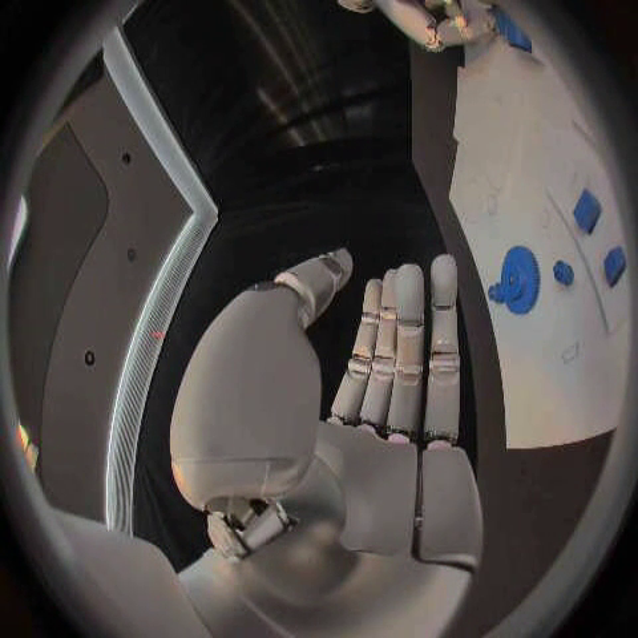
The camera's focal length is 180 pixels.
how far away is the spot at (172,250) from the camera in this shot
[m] The spot at (172,250) has a depth from the camera of 1.12m.
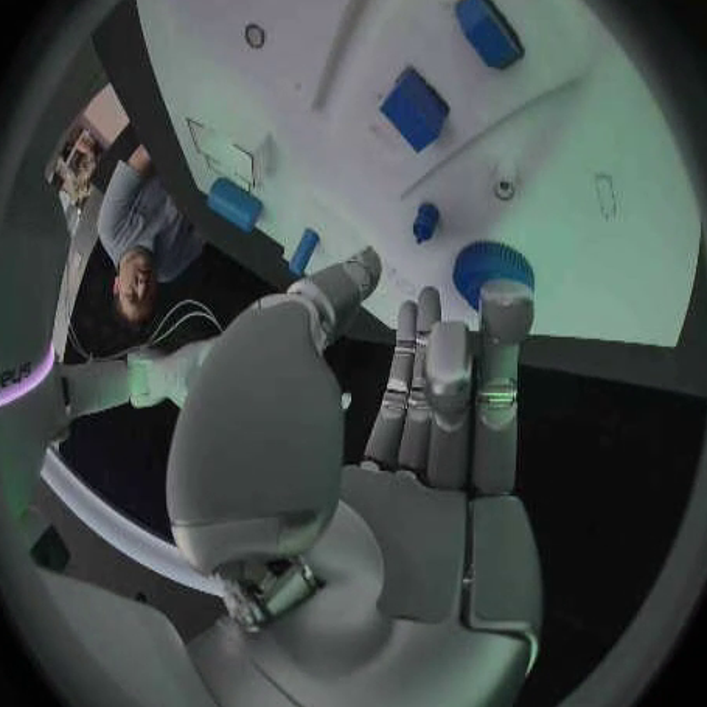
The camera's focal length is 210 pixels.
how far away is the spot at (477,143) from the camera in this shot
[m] The spot at (477,143) has a depth from the camera of 0.07m.
